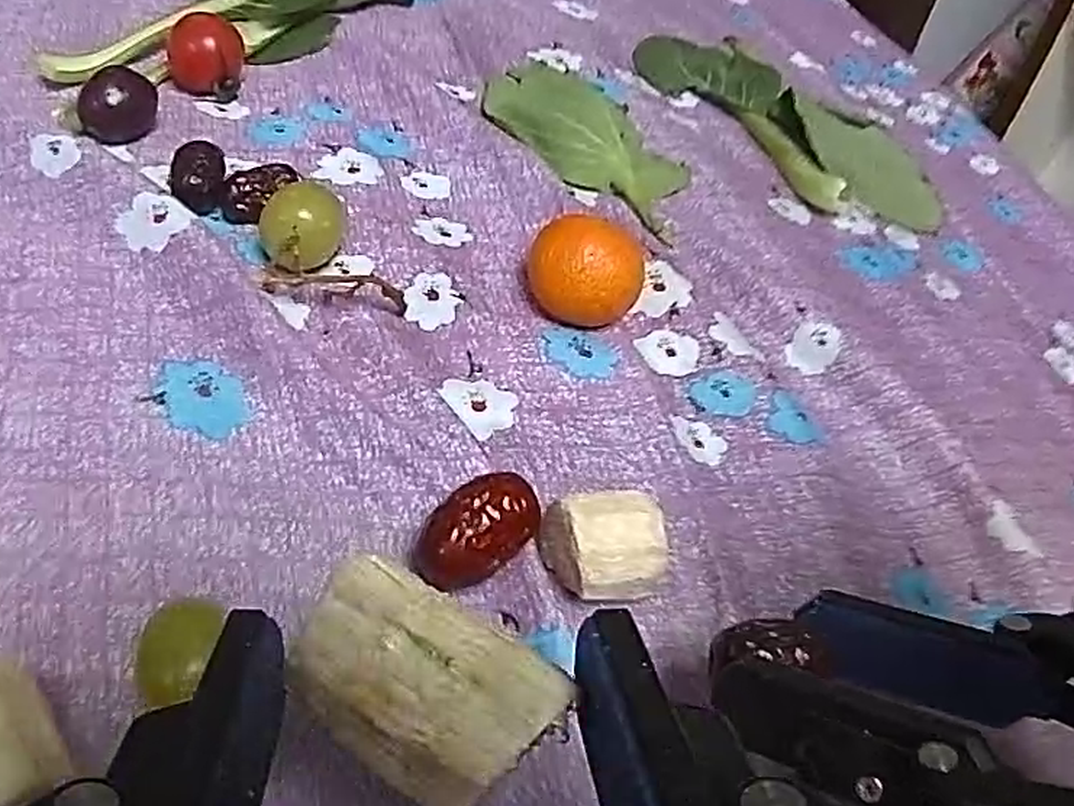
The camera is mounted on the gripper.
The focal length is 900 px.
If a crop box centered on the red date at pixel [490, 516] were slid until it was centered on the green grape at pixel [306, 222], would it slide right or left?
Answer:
left
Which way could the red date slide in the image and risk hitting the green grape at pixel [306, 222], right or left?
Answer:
left
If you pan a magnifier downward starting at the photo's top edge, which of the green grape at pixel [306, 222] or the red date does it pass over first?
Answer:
the green grape
